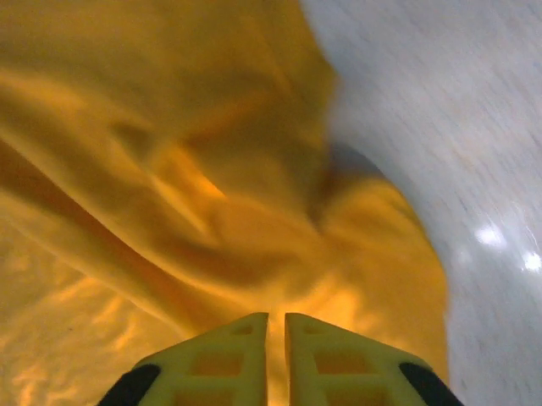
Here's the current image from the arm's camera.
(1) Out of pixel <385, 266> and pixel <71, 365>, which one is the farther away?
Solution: Pixel <71, 365>.
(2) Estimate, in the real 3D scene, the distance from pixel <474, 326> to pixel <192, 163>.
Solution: About 18.4 centimeters.
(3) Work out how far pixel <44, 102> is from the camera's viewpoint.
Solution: About 20.0 centimeters.
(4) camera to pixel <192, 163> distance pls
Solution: About 19.1 centimeters.
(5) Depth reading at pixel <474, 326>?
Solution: About 18.4 centimeters.
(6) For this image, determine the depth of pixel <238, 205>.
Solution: About 19.1 centimeters.
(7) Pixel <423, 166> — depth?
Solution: About 16.8 centimeters.
